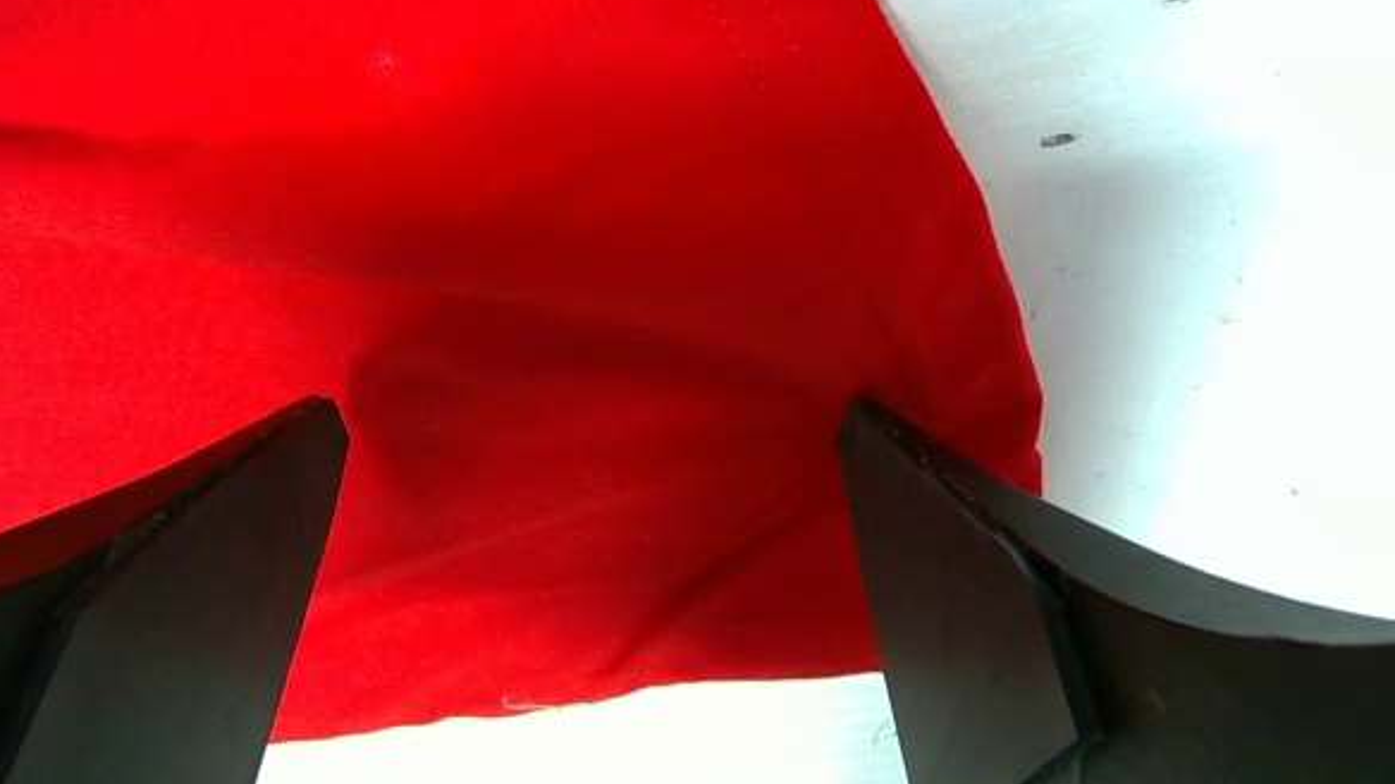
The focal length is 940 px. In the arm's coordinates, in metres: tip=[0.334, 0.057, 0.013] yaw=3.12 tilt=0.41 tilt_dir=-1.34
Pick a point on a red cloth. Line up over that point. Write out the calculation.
Red cloth: at (452, 84)
Spot straight below the gripper: (594, 413)
Offset right in the picture ≈ -0.018 m
Offset up in the picture ≈ 0.053 m
Picture right, in the arm's axes = (cos(yaw), sin(yaw)) = (cos(3.12), sin(3.12)) = (-1.000, 0.022)
Picture up, in the arm's axes = (-sin(yaw), cos(yaw)) = (-0.022, -1.000)
Move = offset right × picture right + offset up × picture up = -0.018 × (-1.000, 0.022) + 0.053 × (-0.022, -1.000) = (0.017, -0.053) m
Target = tip + move = (0.334, 0.057) + (0.017, -0.053) = (0.351, 0.004) m
Distance to move = √(0.017² + (-0.053)²) = 0.056 m
Lined up before the move (within 0.02 m)? 0.056 ≥ 0.02, so no
